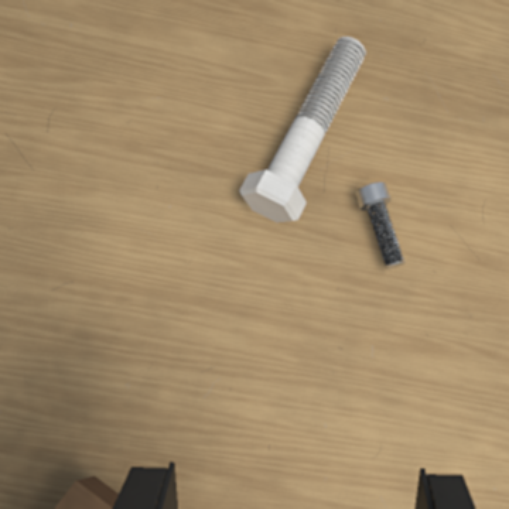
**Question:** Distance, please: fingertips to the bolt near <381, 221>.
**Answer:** approximately 26.5 centimeters

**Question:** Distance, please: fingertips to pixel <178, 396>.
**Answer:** approximately 23.2 centimeters

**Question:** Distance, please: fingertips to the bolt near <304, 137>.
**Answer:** approximately 27.0 centimeters

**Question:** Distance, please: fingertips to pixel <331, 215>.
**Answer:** approximately 27.3 centimeters

